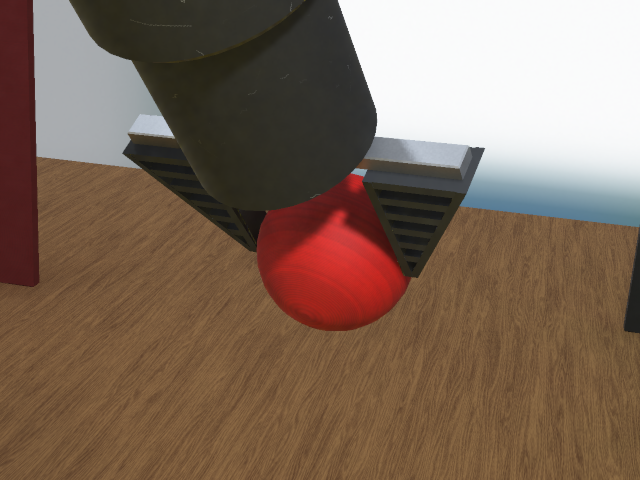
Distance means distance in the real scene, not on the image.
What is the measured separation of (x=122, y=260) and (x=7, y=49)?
0.81 meters

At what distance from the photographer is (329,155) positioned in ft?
1.00

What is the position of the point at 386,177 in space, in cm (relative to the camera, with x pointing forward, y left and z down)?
(31.8, -2.0, -1.9)

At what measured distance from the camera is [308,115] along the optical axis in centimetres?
29.2

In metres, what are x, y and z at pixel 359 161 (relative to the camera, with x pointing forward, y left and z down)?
(0.316, -0.012, -0.023)

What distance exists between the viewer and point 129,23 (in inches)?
10.11

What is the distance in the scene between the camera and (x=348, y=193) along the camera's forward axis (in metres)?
0.36

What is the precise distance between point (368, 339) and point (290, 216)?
2.64m

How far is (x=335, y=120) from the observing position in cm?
30.0

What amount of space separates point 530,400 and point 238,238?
2.39 meters

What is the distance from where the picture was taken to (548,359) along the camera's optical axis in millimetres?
2922

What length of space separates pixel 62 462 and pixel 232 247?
59.57 inches

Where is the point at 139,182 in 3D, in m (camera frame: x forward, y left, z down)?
(4.403, 0.753, -0.240)

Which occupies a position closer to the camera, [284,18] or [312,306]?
[284,18]

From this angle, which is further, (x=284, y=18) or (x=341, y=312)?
(x=341, y=312)

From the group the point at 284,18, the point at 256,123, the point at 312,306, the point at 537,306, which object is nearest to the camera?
the point at 284,18

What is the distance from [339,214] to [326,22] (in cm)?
8.3

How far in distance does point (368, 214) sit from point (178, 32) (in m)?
0.12

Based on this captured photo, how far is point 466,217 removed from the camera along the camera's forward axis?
4.20 metres

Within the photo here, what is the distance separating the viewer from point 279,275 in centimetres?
35.7

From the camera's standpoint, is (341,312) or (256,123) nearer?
(256,123)

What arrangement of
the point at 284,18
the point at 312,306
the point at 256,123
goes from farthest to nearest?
the point at 312,306 → the point at 256,123 → the point at 284,18

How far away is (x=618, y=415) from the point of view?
262.1 centimetres
